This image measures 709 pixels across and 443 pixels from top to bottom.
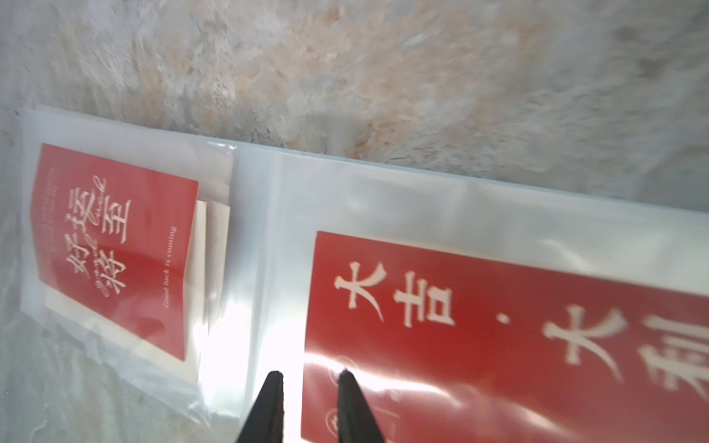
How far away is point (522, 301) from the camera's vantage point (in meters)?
0.124

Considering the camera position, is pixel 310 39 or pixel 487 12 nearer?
pixel 487 12

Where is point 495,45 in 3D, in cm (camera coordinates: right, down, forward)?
(5.5, -6.6, 13.4)

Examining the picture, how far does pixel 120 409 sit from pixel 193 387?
0.117 m

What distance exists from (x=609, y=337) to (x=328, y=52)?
0.152 meters

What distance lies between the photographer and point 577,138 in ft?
0.427

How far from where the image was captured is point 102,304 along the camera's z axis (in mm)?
176

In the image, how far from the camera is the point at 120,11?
0.187 metres

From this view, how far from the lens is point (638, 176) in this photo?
0.415 feet

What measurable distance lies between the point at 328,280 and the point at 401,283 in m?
0.031

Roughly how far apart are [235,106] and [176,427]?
199 mm

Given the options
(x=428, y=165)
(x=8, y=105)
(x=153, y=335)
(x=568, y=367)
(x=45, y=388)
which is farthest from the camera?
(x=45, y=388)

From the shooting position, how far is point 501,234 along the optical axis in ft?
0.410

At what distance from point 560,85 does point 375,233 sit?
8.7 cm

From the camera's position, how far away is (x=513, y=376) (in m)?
0.126

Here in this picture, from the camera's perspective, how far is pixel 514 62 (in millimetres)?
133

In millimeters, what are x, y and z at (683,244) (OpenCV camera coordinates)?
(100, 6, 114)

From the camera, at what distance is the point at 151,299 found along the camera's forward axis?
16.2 centimetres

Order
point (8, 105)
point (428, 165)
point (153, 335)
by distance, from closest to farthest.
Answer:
point (428, 165) → point (153, 335) → point (8, 105)

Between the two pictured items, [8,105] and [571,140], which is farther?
[8,105]

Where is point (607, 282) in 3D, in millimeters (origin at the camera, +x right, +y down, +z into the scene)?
(82, 18, 119)

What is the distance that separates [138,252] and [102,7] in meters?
0.162
